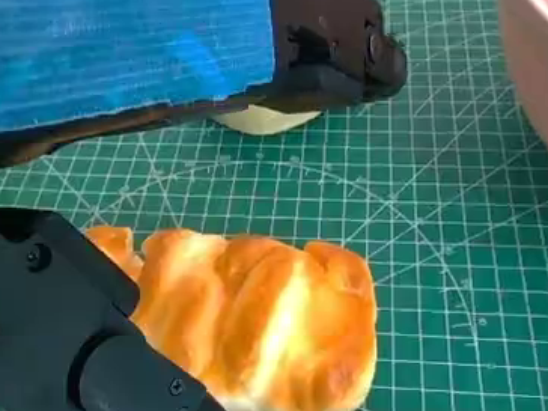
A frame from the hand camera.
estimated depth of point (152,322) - 0.168 metres
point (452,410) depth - 0.195 metres
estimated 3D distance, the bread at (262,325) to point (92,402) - 0.079 metres
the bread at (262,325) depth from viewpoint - 0.161 metres
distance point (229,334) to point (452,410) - 0.084 metres
